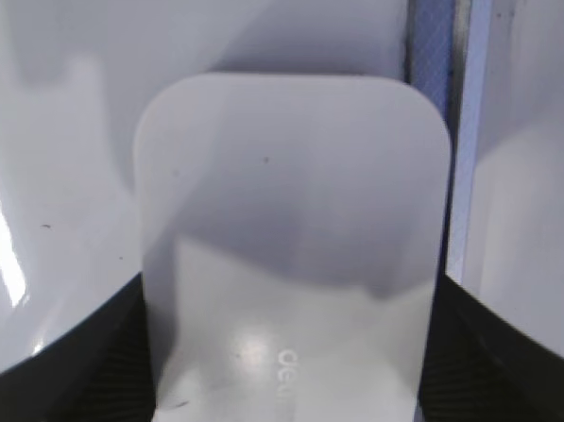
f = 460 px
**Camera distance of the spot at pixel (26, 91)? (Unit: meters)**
0.111

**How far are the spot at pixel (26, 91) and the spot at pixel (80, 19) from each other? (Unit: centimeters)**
2.2

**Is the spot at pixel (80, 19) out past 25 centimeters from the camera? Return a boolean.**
False

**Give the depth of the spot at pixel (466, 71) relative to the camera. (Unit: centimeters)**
11.0

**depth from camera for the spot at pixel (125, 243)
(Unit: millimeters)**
130

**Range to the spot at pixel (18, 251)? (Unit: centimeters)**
13.1

